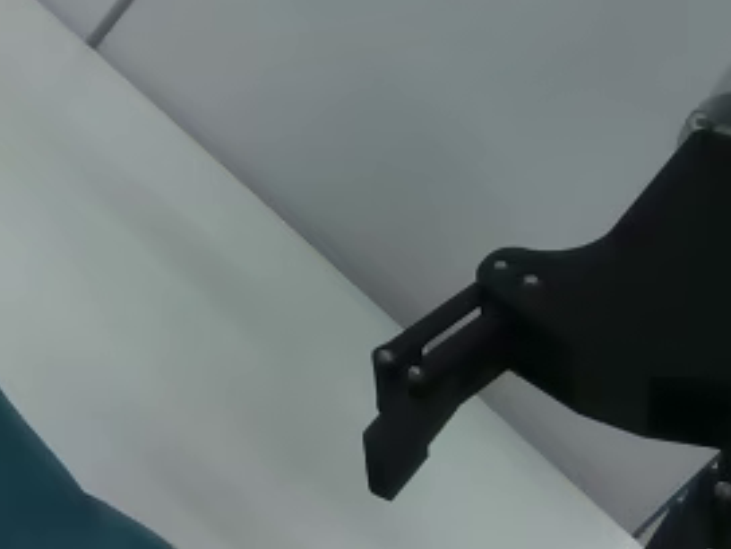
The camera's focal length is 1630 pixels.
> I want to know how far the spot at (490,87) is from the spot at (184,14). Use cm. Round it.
Approximately 16 cm.
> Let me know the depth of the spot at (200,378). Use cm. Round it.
Approximately 60 cm.
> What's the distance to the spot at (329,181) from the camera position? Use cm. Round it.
Approximately 83 cm.
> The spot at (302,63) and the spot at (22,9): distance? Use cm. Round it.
Approximately 14 cm.
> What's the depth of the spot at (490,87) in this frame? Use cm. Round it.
Approximately 81 cm.
